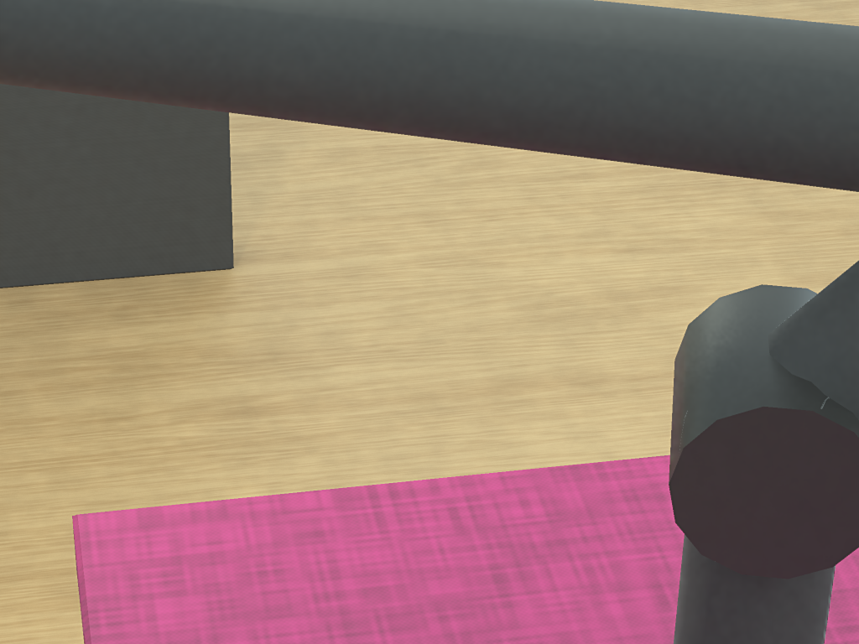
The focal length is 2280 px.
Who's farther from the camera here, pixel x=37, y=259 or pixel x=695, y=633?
Pixel x=37, y=259.
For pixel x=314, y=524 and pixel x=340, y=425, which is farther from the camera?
Pixel x=340, y=425.
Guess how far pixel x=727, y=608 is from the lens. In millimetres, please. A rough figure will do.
About 605 millimetres.
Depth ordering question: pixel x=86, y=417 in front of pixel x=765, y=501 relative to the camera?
No.
